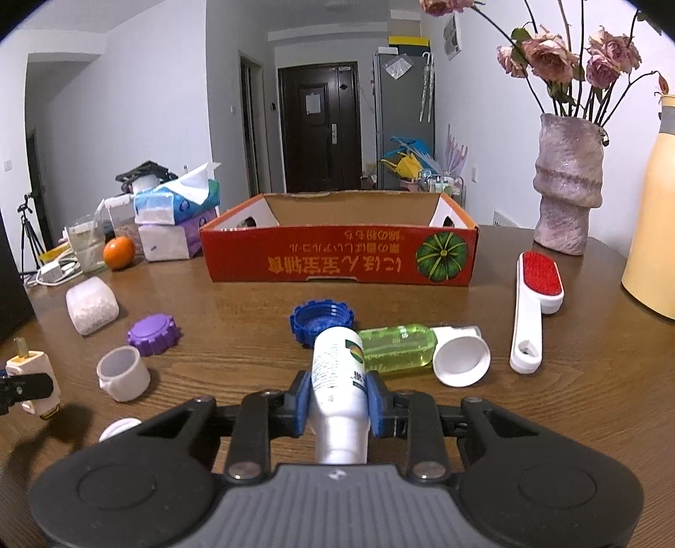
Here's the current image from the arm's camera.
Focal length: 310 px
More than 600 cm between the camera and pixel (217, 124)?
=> No.
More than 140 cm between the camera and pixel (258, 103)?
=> Yes.
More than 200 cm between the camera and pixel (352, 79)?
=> Yes.
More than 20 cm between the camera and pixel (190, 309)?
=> Yes.
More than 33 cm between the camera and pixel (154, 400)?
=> No.
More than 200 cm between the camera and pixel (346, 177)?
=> Yes.
